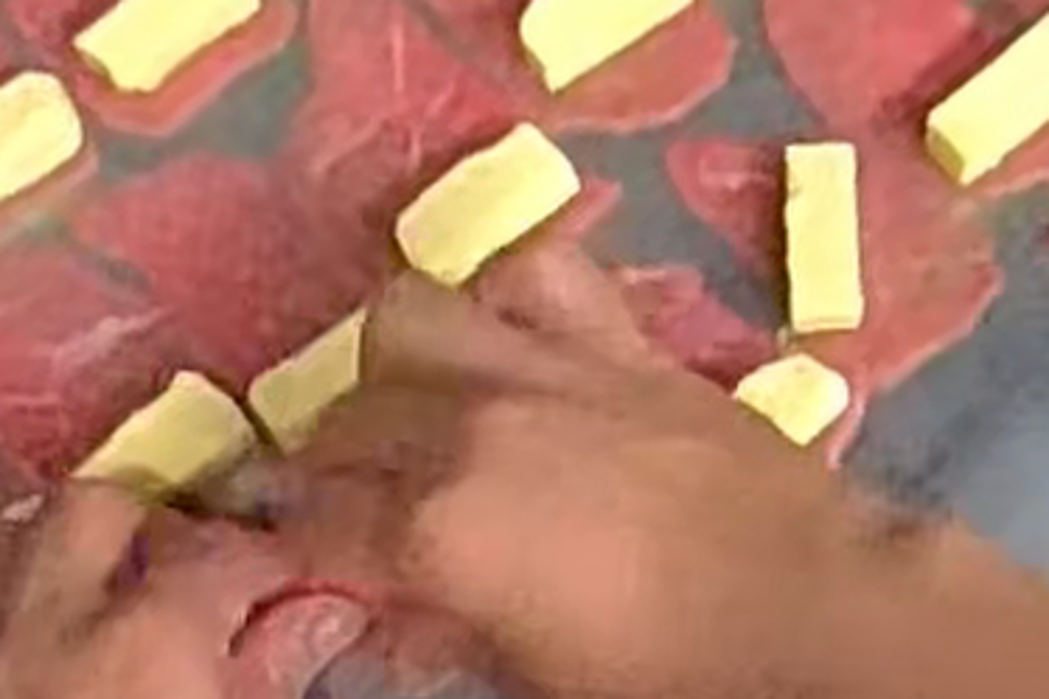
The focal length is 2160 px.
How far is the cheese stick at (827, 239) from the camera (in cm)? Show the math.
Endpoints: (818, 142), (827, 338)
True span ≈ 4.9 cm
Apparent span = √((827 - 818)² + (338 - 142)²) = 196 px
Depth = focal length × true span / apparent span = 2160 × 4.9 / 196 = 54.0 cm
